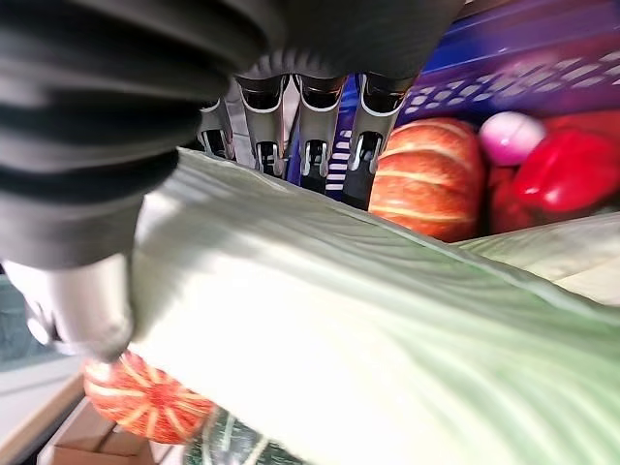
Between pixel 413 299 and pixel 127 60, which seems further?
pixel 413 299

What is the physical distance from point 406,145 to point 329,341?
0.33 metres

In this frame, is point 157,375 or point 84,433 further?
point 84,433

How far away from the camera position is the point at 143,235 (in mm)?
104

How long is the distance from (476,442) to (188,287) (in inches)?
3.63

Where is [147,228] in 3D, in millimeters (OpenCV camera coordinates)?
(-51, -6, 106)

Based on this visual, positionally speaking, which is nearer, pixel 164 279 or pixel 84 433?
pixel 164 279

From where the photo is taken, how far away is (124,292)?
0.08m

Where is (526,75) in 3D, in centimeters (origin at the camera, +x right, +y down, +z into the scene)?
(20.3, -15.0, 27.1)

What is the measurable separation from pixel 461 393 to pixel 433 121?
1.148 feet

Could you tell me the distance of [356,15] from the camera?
6.6 cm

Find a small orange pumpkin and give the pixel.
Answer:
(425, 179)

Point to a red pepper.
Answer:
[567,165]

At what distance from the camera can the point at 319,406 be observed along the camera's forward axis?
91 millimetres

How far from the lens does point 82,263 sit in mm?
65

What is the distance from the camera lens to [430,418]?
0.08 m

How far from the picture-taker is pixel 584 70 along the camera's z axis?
250 millimetres

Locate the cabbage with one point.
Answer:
[367,328]

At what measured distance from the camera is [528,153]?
1.082 ft

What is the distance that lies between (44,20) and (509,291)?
0.437ft
